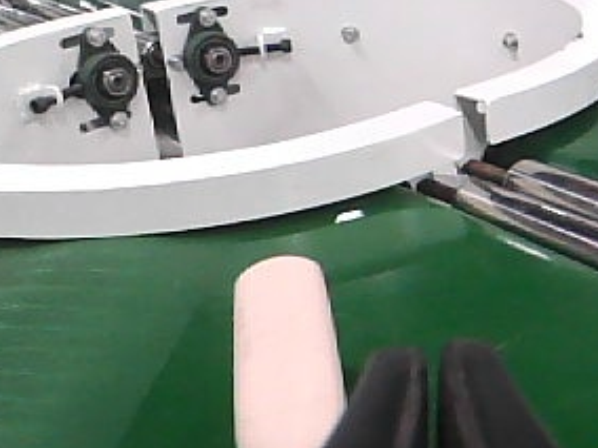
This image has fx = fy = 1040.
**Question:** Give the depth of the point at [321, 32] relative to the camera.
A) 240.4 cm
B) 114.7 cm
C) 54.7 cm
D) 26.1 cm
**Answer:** B

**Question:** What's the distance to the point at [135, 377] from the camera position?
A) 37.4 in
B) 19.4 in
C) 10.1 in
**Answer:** B

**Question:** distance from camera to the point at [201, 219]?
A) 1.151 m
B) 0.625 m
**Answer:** B

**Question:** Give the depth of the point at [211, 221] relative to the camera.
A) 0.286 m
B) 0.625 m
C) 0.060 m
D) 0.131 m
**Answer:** B

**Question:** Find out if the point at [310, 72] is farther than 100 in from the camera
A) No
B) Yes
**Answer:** A

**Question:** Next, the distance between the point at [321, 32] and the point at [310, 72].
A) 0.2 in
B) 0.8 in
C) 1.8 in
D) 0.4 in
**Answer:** C

